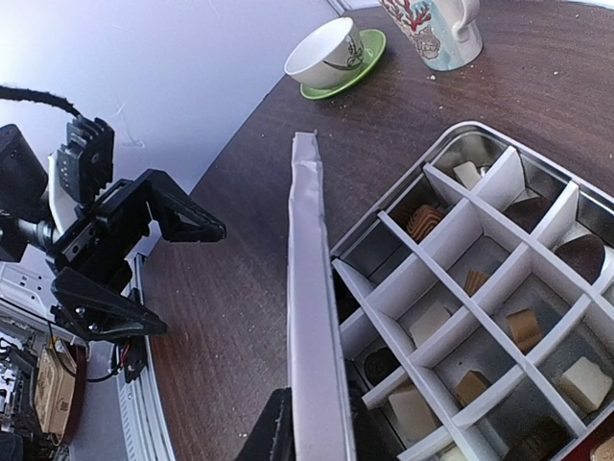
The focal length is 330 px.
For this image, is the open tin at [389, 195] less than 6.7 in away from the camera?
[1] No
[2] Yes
1
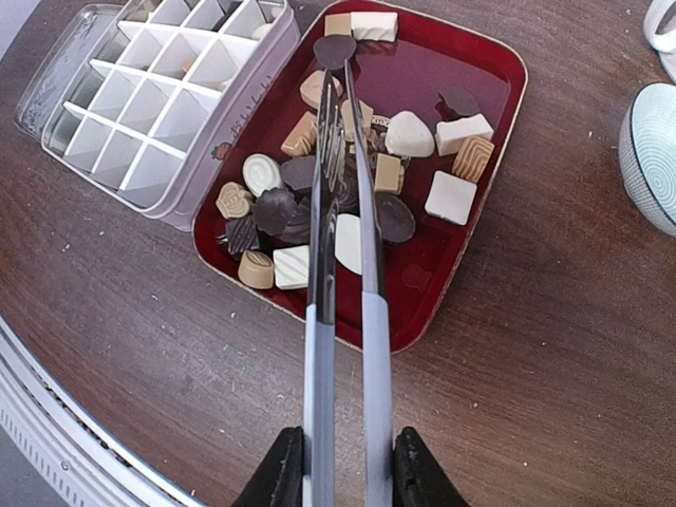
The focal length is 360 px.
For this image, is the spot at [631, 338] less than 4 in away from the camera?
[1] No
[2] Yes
1
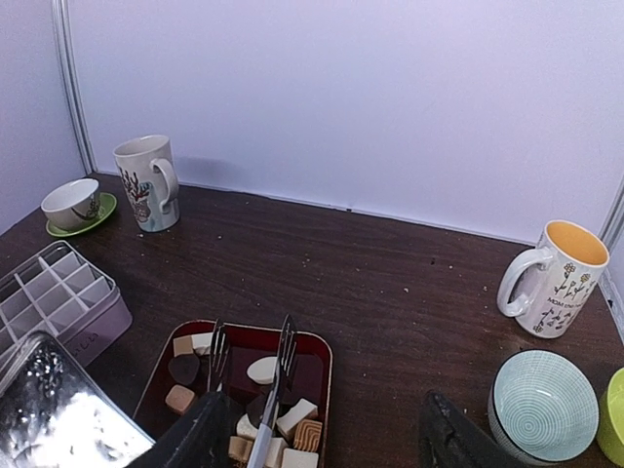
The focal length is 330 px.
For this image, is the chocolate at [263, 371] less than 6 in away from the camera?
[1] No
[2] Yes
1
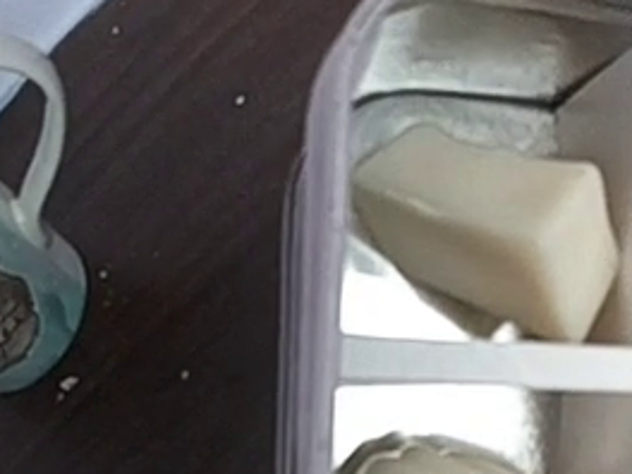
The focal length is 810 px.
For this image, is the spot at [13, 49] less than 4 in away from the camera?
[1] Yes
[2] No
2
